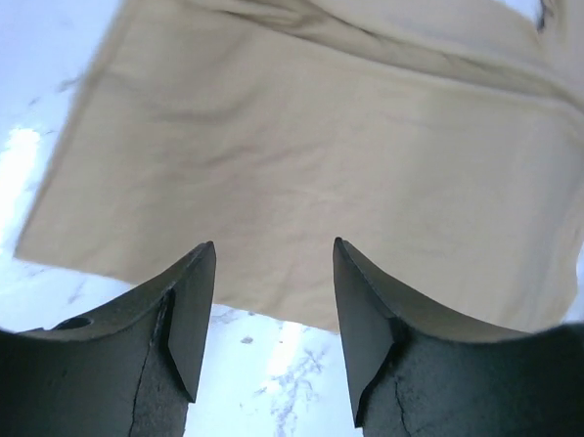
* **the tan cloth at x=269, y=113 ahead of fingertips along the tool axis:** 17.2 cm
